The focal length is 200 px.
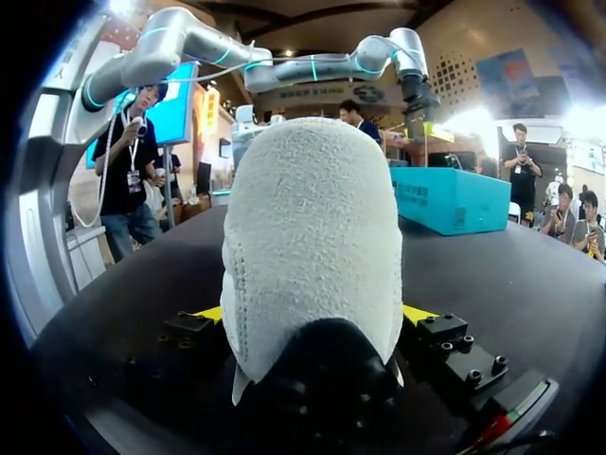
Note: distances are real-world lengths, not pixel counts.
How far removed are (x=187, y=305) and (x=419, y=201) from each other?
0.496 meters

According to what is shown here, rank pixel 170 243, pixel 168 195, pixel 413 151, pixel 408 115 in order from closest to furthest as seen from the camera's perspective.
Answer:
pixel 170 243 < pixel 408 115 < pixel 168 195 < pixel 413 151

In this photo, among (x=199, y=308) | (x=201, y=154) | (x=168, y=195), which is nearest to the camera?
(x=199, y=308)

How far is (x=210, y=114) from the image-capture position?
3.846 m

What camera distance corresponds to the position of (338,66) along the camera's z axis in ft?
1.560

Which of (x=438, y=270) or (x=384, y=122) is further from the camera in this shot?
(x=384, y=122)

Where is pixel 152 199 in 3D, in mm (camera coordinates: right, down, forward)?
(-1669, -345, 1510)

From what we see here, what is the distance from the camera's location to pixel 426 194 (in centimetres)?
41.1

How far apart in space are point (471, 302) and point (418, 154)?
672.4 cm

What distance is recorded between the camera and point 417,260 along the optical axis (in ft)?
0.839

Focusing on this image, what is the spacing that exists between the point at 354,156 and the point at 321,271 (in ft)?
0.102

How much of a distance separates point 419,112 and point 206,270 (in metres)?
0.598

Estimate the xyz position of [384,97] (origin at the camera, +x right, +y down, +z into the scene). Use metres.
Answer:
(2.212, -4.389, 5.064)

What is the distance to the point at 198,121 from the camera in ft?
11.564

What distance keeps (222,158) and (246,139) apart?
14.108ft

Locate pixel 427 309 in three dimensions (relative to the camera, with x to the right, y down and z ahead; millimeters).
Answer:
(102, 70, 153)

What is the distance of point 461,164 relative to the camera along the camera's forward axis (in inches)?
176.49

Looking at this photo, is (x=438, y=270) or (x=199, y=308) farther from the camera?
(x=438, y=270)

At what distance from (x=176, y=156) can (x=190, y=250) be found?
123.41 inches

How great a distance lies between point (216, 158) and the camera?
4.650 meters

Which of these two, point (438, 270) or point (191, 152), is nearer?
point (438, 270)

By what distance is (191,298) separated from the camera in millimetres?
170

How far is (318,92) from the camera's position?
519.6 centimetres
